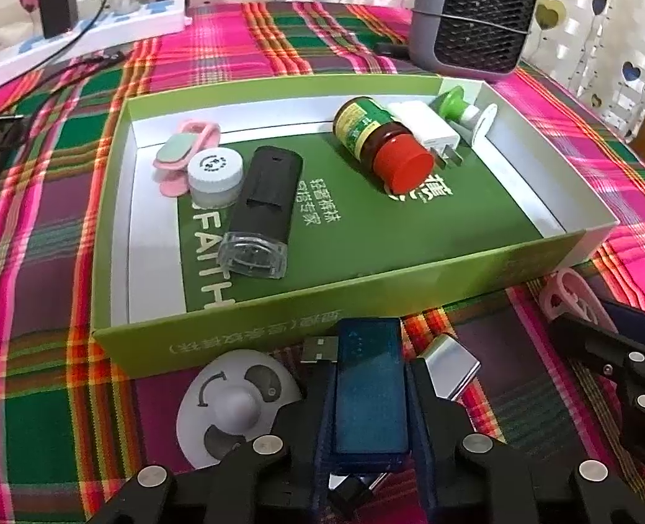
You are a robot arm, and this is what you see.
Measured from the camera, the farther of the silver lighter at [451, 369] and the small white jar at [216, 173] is the small white jar.
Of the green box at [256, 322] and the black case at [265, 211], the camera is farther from the black case.
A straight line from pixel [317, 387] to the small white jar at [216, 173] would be 11.0 centimeters long.
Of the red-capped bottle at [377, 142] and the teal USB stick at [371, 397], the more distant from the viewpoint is the red-capped bottle.
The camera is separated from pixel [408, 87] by 22.7 centimeters.
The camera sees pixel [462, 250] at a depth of 17.8 centimeters.
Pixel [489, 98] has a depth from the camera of 23.4 centimeters.
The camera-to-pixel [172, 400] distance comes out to 12.3 centimeters.
